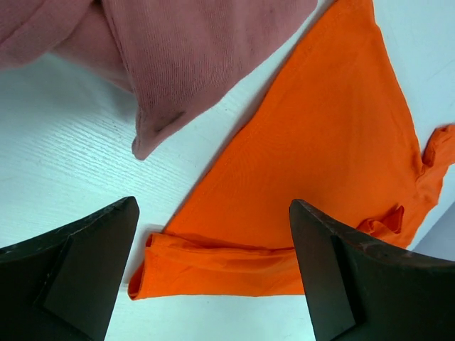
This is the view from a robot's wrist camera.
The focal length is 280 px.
Input: Would you say the orange shirt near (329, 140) is less than 0.4 m from the gripper's fingertips? Yes or no?
Output: yes
